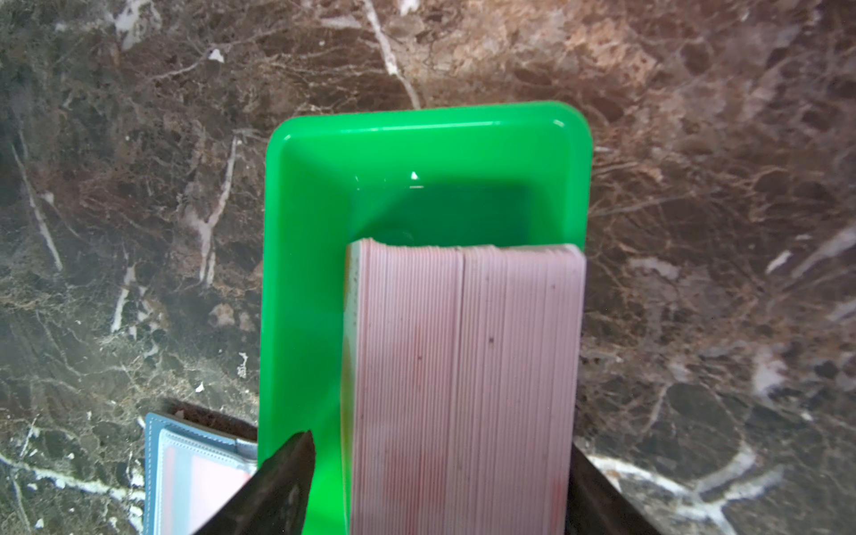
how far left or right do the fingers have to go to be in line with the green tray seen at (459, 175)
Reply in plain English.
From here, 1.2cm right.
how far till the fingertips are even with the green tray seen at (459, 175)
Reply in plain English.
5.5cm ahead.
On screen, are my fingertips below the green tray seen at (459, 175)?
Yes.
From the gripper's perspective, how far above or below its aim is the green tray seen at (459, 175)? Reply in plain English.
Jog 6.9cm up.
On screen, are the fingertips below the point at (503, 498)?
No.
